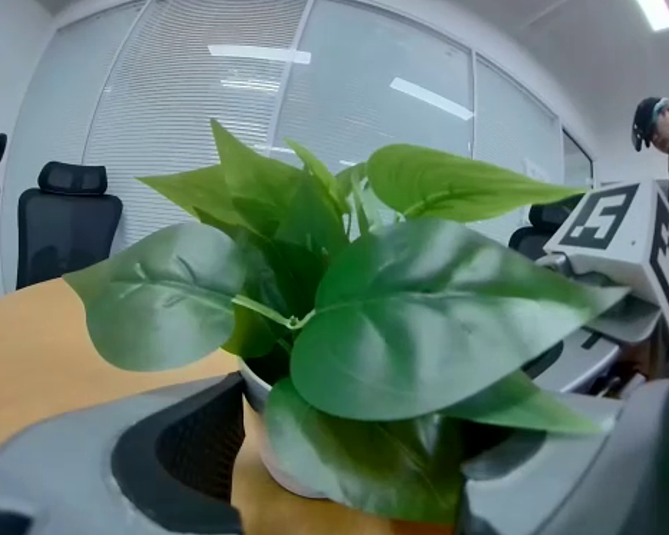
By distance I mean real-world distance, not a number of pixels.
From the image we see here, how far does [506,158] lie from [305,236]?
1733mm

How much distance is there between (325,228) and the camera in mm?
107

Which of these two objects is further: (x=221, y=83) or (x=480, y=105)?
(x=480, y=105)

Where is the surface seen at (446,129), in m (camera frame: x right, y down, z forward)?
(0.636, -0.799, 1.036)

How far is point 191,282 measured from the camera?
8.5 cm

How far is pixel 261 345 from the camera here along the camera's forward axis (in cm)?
9.9

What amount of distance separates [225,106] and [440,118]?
1.147 metres

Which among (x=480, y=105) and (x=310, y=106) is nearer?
(x=310, y=106)

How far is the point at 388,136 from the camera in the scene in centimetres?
99.1

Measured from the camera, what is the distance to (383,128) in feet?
3.216

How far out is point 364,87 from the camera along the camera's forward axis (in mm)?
934

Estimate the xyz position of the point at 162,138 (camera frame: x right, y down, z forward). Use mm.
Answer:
(-847, -639, 814)

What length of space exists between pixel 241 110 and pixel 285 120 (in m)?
0.225

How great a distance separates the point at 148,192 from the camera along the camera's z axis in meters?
0.844

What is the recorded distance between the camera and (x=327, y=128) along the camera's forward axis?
939 mm

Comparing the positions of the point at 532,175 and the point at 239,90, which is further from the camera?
the point at 532,175

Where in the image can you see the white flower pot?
(267,445)

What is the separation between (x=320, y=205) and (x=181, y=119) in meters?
1.244
